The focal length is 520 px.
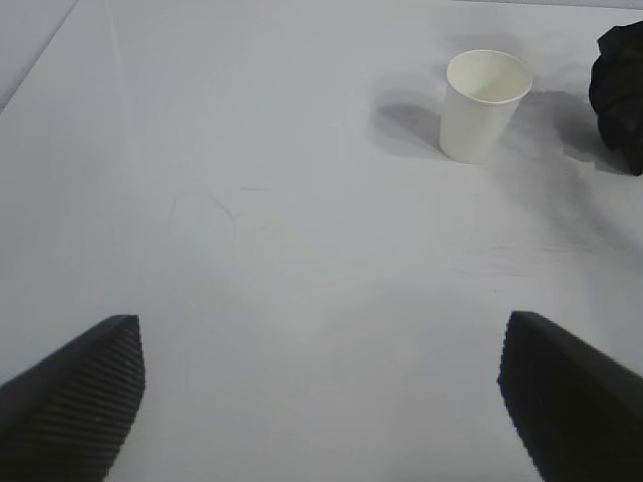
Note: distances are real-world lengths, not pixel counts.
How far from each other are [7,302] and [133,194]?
5.22 inches

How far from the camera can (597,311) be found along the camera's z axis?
40.6cm

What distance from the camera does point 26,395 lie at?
83mm

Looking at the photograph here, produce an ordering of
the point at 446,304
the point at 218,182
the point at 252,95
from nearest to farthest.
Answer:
the point at 446,304 < the point at 218,182 < the point at 252,95

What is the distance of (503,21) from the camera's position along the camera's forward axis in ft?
2.13

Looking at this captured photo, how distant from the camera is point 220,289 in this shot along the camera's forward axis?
1.365ft

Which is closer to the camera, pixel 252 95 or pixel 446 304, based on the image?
pixel 446 304

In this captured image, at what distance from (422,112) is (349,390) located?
1.012 ft

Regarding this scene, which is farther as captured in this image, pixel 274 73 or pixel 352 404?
pixel 274 73

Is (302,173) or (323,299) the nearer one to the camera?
(323,299)

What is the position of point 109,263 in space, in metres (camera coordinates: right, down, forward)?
(-0.180, 0.030, 0.429)

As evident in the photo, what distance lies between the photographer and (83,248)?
0.44 metres

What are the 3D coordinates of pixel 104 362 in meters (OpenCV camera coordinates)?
(-0.044, 0.027, 0.103)

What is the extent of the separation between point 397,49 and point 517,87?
0.19 meters

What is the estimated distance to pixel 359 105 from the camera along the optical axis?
55.2 cm

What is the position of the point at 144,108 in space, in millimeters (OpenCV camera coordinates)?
(-191, -123, 543)

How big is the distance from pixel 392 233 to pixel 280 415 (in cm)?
18.0

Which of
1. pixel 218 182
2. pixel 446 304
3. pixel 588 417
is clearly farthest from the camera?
pixel 218 182

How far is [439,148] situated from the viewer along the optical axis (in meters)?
0.52

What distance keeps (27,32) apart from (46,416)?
2.181 ft

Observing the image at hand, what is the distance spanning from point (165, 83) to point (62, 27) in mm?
171

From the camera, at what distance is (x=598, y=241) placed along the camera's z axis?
44.8cm

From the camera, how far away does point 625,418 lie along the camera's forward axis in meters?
0.08
